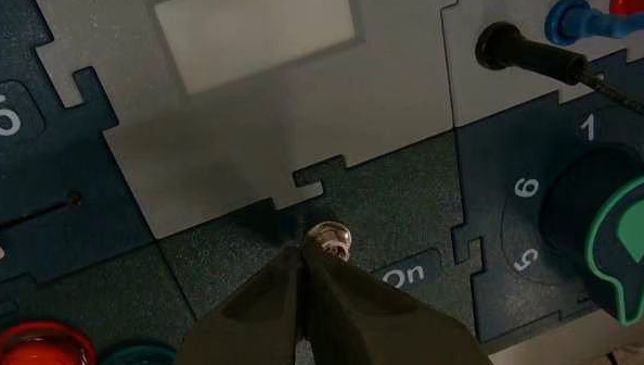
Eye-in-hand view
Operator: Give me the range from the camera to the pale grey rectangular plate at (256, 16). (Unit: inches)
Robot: 4.7
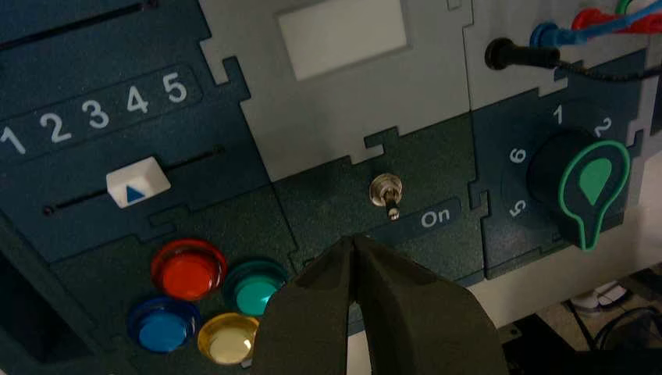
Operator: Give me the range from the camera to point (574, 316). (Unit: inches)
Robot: 17.8
